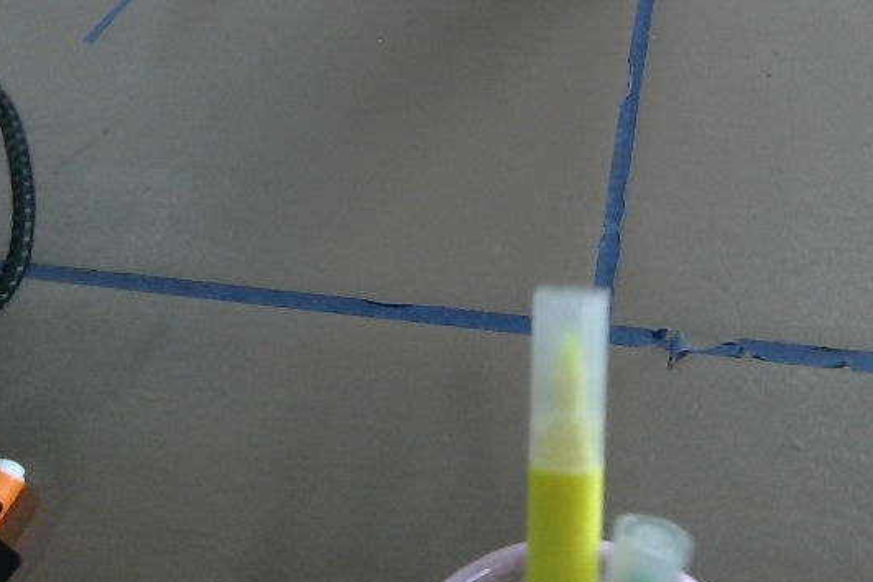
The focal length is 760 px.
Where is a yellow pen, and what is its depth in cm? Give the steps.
Position in the image: (568, 464)
Endpoints: (530, 472), (602, 474)
Size in pixels = √((602 - 530)² + (474 - 472)²) = 72 px
True size ≈ 1.6 cm
Depth = focal length × true size / size in pixels = 760 × 1.6 / 72 = 16.9 cm
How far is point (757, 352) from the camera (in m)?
0.314
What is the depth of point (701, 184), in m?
0.380
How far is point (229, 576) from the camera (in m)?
0.284
